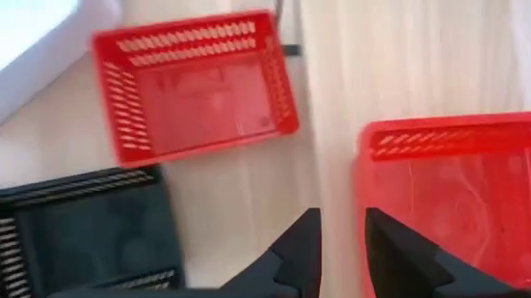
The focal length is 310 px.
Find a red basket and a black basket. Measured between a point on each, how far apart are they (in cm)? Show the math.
Red basket: at (198, 97), depth ≈ 31.3 cm
Black basket: at (89, 228), depth ≈ 28.9 cm
Offset in the image plane ≈ 15.7 cm
Depth offset = 31.3 - 28.9 = 2.4 cm
Straight-line distance = √(offset in the image plane² + depth offset²) = √(15.7² + 2.4²) = 15.9 cm
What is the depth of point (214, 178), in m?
0.311
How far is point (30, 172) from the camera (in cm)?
28.2
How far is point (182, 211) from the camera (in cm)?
30.4
